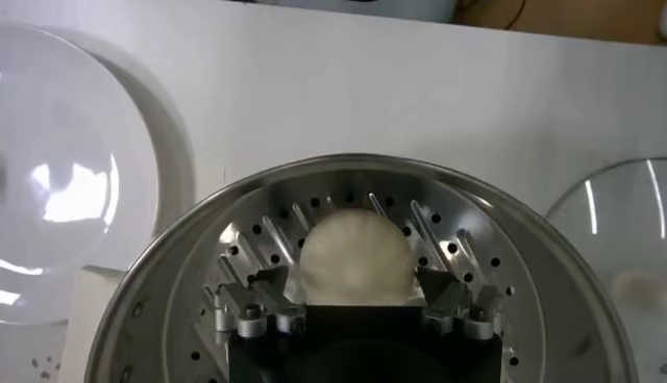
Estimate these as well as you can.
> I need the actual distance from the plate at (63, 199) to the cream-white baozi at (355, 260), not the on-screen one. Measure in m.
0.363 m
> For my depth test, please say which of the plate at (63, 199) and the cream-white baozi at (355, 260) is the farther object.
the plate
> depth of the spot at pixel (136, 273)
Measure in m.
0.177 m
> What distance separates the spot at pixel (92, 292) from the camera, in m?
0.195 m
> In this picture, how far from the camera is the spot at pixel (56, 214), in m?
0.388 m
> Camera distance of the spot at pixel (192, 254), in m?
0.239 m
